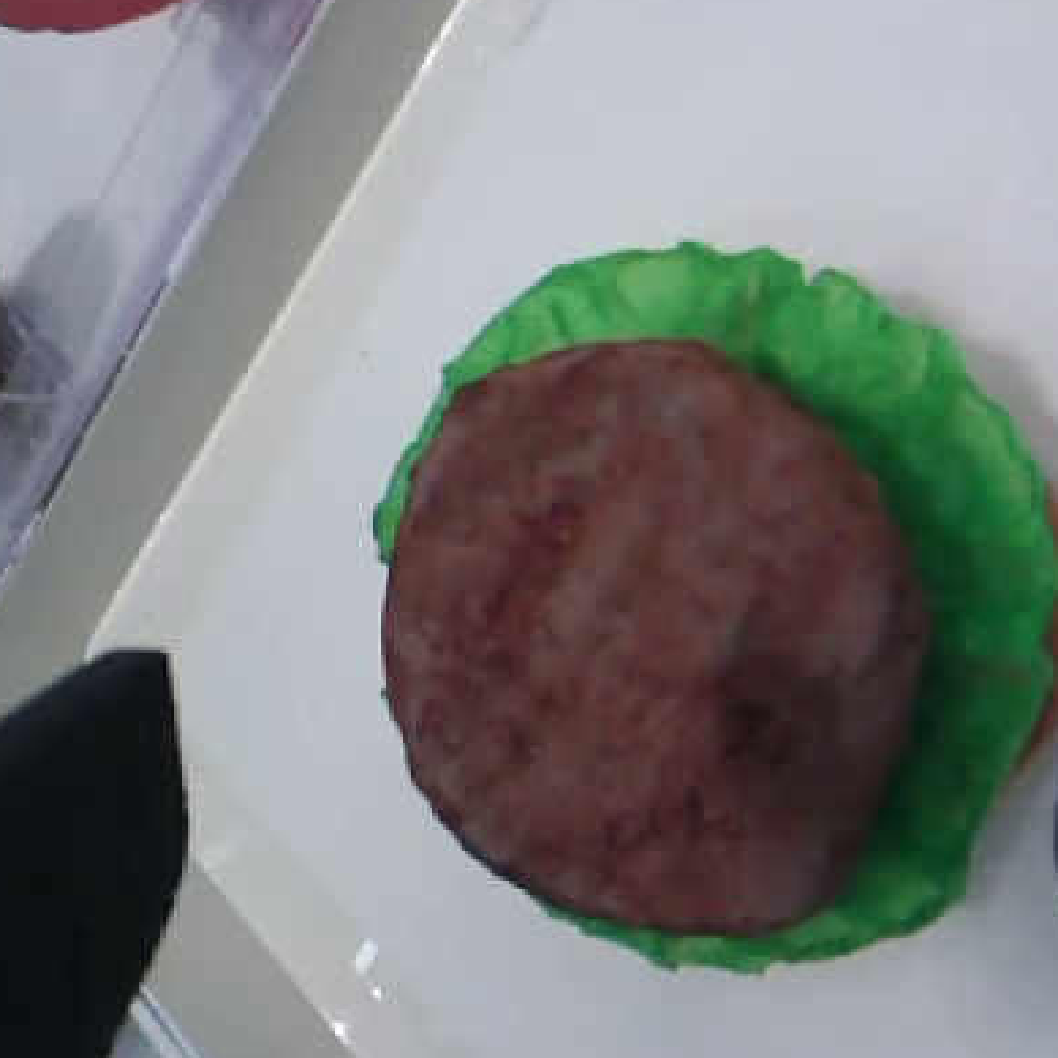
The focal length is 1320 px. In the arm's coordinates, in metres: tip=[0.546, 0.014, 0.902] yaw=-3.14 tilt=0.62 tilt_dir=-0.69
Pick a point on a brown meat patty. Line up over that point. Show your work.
Brown meat patty: pixel (656, 626)
Going straight down, the gripper lands at: (855, 649)
Offset right in the picture ≈ -0.028 m
Offset up in the picture ≈ 0.002 m
Picture right, in the arm's axes = (cos(yaw), sin(yaw)) = (cos(-3.14), sin(-3.14)) = (-1.000, -0.002)
Picture up, in the arm's axes = (-sin(yaw), cos(yaw)) = (0.002, -1.000)
Move = offset right * picture right + offset up * picture up = -0.028 * (-1.000, -0.002) + 0.002 * (0.002, -1.000) = (0.028, -0.002) m
Goal = tip + move = (0.546, 0.014) + (0.028, -0.002) = (0.574, 0.012) m
Distance to move = sqrt(0.028^2 + (-0.002)^2) = 0.028 m
Lined up before moving (within 0.02 m)? 0.028 >= 0.02, so no
